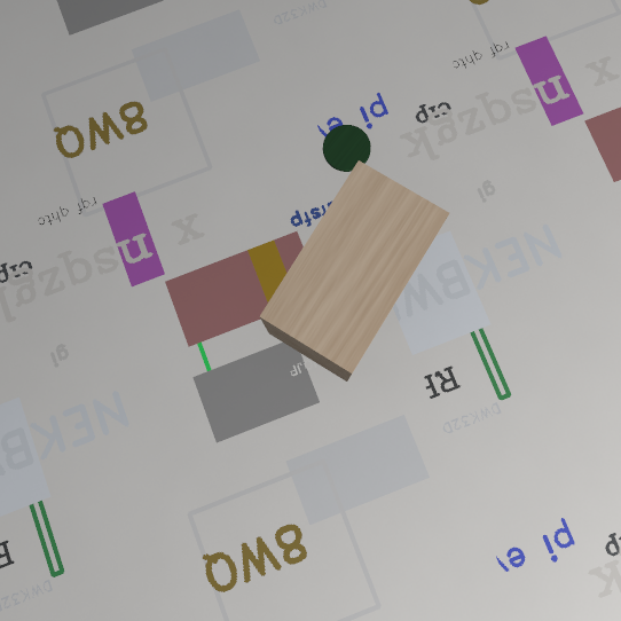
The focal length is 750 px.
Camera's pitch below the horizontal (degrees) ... 81 degrees
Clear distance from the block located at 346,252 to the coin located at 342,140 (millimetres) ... 12 millimeters
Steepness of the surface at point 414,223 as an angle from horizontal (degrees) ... 0 degrees
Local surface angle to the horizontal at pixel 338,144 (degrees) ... 0 degrees
